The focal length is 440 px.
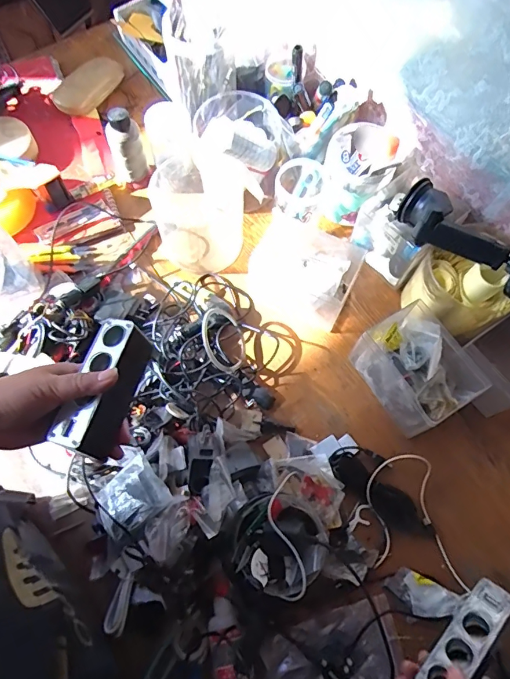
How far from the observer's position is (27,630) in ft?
0.820

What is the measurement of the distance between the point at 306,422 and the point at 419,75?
46.7 cm

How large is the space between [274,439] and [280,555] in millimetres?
138

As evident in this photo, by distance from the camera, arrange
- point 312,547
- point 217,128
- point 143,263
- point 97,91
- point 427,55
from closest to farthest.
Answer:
point 312,547 < point 427,55 < point 217,128 < point 143,263 < point 97,91

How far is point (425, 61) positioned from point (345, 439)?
48.2 centimetres

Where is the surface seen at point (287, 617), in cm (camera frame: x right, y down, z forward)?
(3.6, 30.6, 49.3)

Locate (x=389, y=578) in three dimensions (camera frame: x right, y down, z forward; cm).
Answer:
(15.4, 27.4, 51.6)

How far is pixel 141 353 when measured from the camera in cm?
39.8

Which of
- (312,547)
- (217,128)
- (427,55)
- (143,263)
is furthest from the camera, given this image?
(143,263)

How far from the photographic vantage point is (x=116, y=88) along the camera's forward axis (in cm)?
80.5

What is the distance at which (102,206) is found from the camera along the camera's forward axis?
684 millimetres

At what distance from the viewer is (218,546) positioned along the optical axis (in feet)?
1.589

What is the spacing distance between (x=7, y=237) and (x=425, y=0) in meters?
0.622

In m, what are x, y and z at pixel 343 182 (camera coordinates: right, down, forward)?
(0.132, -0.235, 0.655)

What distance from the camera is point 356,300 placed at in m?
0.659

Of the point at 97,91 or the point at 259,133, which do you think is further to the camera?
the point at 97,91

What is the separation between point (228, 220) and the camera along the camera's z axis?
2.250 feet

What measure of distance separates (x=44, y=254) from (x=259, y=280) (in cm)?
32.4

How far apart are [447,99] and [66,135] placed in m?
0.640

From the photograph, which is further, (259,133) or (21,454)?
(259,133)

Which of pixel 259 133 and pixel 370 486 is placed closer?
pixel 370 486

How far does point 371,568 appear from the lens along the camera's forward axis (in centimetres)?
51.7

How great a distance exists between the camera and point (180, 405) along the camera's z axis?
554 mm
